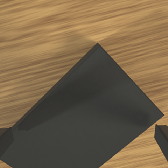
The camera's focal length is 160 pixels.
- the depth at the box @ (82, 118)?
- ~11.3 cm
- vertical gripper-frame offset to the box @ (82, 118)?
- 0.7 cm up
